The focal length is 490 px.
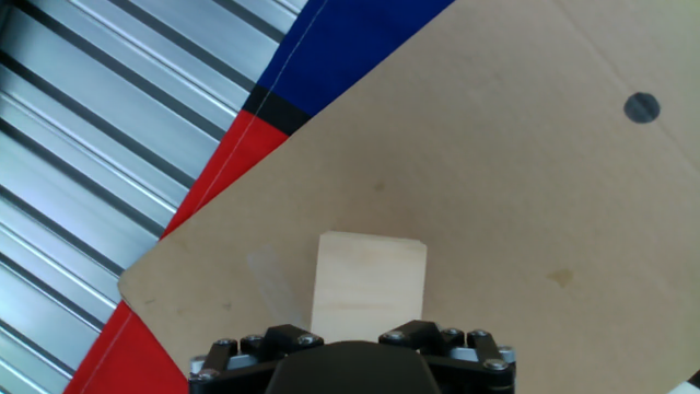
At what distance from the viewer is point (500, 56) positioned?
326mm

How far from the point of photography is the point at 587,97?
0.325 m

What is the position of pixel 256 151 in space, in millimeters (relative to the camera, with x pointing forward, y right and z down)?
(337, -67, -36)

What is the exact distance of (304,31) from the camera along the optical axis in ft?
1.103

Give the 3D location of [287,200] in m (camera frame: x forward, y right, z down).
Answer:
(0.334, -0.045, -0.002)

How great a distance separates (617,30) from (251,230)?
0.904 feet

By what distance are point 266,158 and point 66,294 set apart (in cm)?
17.1

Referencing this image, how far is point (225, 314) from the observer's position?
337 millimetres

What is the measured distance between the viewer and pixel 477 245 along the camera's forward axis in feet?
1.079

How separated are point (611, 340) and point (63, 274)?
0.376 metres

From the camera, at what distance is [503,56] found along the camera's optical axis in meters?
0.326

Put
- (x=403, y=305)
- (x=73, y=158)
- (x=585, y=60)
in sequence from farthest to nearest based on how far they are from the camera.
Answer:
(x=73, y=158) > (x=585, y=60) > (x=403, y=305)

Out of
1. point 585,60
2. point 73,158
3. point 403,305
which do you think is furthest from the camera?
point 73,158

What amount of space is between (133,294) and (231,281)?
6.9 cm

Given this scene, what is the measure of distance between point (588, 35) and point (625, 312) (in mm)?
183

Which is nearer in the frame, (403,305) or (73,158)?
(403,305)

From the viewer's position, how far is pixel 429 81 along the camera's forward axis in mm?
329

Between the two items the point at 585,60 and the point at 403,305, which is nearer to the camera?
the point at 403,305

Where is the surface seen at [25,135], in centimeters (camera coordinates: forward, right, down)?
(34.7, -23.1, -4.8)

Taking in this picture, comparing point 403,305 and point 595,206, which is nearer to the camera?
point 403,305

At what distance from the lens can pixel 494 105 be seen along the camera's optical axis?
0.327m

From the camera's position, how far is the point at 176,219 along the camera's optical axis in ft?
1.121

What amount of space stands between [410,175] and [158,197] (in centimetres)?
17.5
